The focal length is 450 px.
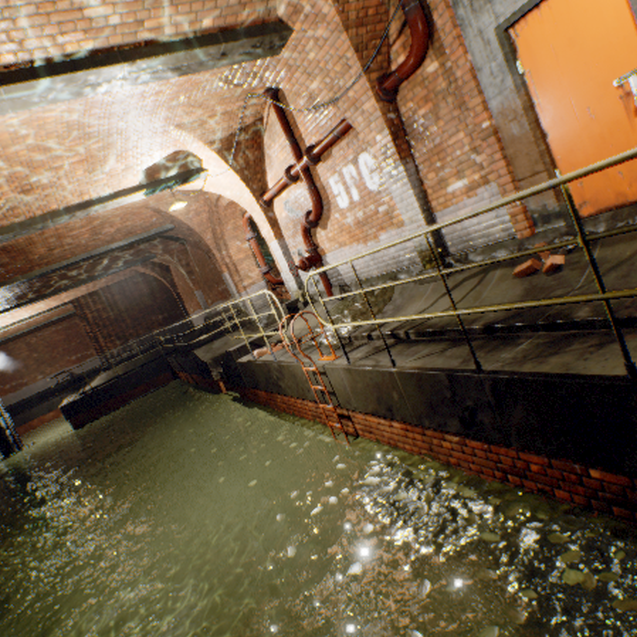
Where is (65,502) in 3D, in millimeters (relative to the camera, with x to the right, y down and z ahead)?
(-13514, 9842, 23608)

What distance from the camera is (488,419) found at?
13.4ft

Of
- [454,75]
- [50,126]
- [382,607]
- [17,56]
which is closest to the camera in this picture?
[17,56]

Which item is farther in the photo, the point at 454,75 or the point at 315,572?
the point at 315,572

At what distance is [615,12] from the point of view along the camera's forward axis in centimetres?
403

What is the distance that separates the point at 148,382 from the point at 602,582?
20314mm

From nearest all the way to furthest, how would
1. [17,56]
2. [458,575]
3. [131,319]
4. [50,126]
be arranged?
[17,56] < [458,575] < [50,126] < [131,319]

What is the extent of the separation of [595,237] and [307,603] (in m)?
9.28

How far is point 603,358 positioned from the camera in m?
3.33

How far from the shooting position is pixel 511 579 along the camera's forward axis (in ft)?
16.4

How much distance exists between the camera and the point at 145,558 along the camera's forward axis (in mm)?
14687

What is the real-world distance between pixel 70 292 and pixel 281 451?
15.7m

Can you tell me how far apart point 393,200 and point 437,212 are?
913 mm

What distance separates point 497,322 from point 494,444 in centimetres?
124

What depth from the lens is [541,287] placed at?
501 centimetres

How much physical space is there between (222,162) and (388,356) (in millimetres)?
6498

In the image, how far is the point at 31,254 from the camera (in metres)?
12.1

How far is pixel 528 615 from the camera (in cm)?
503

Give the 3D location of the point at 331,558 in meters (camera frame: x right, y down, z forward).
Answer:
(0.25, 5.13, 9.76)

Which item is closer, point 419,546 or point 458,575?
point 458,575

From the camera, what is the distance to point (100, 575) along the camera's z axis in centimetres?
1501

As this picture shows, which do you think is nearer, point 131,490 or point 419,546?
point 419,546

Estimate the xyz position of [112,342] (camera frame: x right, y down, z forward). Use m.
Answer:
(-10.57, 1.24, 22.73)
